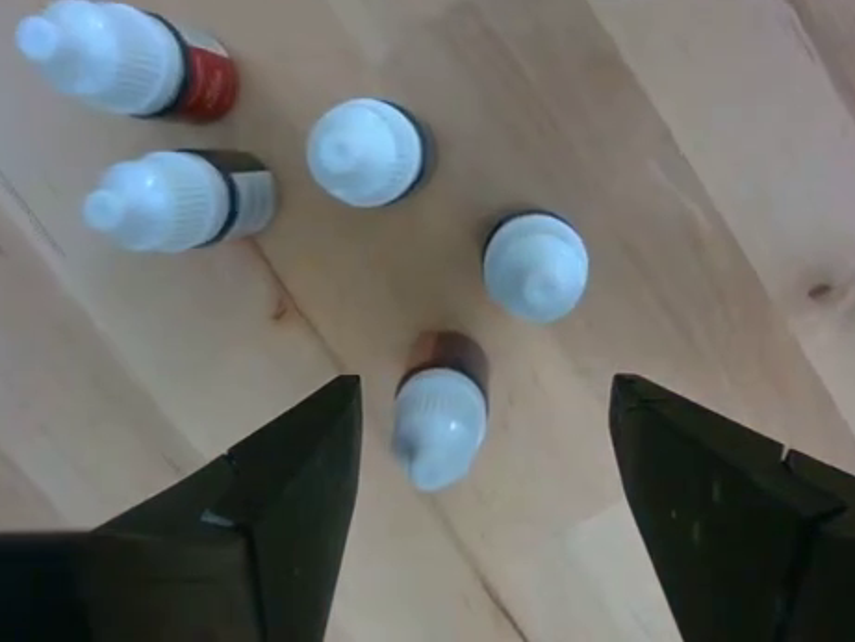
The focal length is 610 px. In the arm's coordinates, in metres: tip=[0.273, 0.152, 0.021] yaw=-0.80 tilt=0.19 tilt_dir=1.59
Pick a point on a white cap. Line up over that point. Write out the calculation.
White cap: pixel (538, 258)
Spot straight below the gripper: (500, 411)
Offset right in the picture ≈ 0.005 m
Offset up in the picture ≈ 0.028 m
Picture right, in the arm's axes = (cos(yaw), sin(yaw)) = (cos(-0.80), sin(-0.80)) = (0.697, -0.717)
Picture up, in the arm's axes = (-sin(yaw), cos(yaw)) = (0.717, 0.697)
Move = offset right · picture right + offset up · picture up = 0.005 · (0.697, -0.717) + 0.028 · (0.717, 0.697) = (0.024, 0.016) m
Target = tip + move = (0.273, 0.152) + (0.024, 0.016) = (0.297, 0.168) m
Distance to move = √(0.024² + 0.016²) = 0.029 m
Lined up before the move (within 0.02 m)? 0.029 ≥ 0.02, so no
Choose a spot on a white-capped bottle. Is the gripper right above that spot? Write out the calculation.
White-capped bottle: pixel (145, 67)
Spot straight below the gripper: (500, 411)
Offset right in the picture ≈ -0.060 m
Offset up in the picture ≈ 0.058 m
Picture right, in the arm's axes = (cos(yaw), sin(yaw)) = (cos(-0.80), sin(-0.80)) = (0.697, -0.717)
Picture up, in the arm's axes = (-sin(yaw), cos(yaw)) = (0.717, 0.697)
Move = offset right · picture right + offset up · picture up = -0.060 · (0.697, -0.717) + 0.058 · (0.717, 0.697) = (0.000, 0.083) m
Target = tip + move = (0.273, 0.152) + (0.000, 0.083) = (0.273, 0.235) m
Distance to move = √(0.000² + 0.083²) = 0.083 m
Lined up (within 0.02 m)? 0.083 ≥ 0.02, so no
